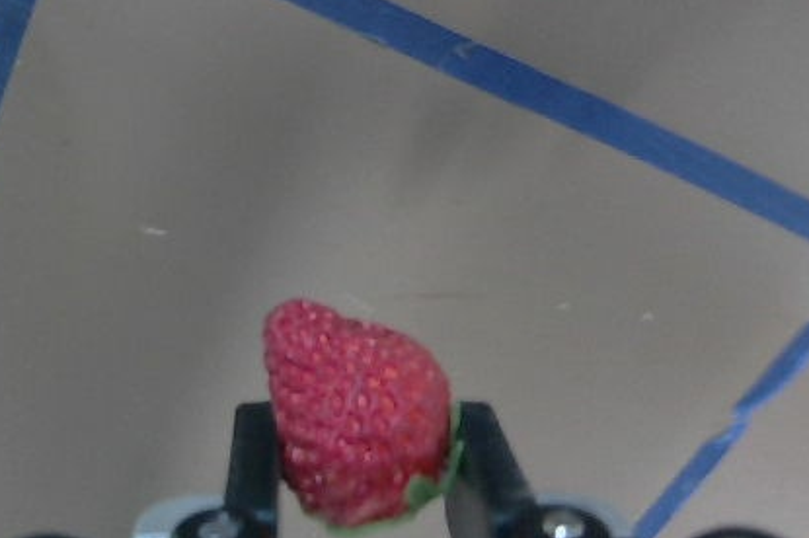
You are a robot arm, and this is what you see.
how wide would u say the strawberry at (x=359, y=390) is
around 2.9 centimeters
